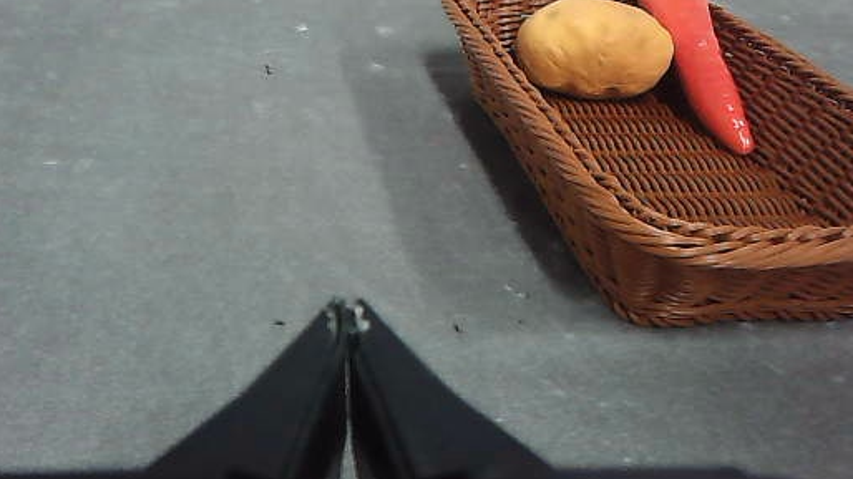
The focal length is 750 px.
In terms of distance from the viewer, the brown wicker basket located at (691, 231) is, compared with the yellow-orange oval fruit located at (584, 47), closer.
Toward the brown wicker basket located at (691, 231), the yellow-orange oval fruit located at (584, 47) must move in the image in this vertical direction: down.
For horizontal centring in the image, the yellow-orange oval fruit located at (584, 47) has to move to the left.
